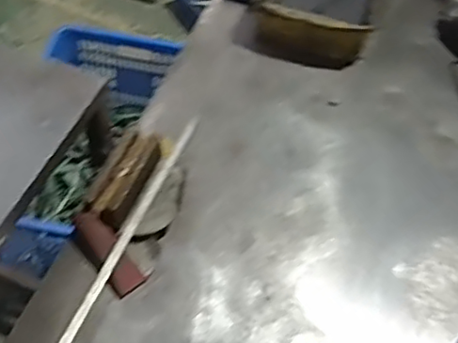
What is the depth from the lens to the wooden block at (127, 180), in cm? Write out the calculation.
Edges: (155, 134), (103, 222)
Actual span across the view ≈ 12.4 cm
Apparent span = √((155 - 103)² + (222 - 134)²) = 102 px
Focal length ≈ 600 px
Distance = focal length × actual span / apparent span = 600 × 12.4 / 102 = 72.9 cm
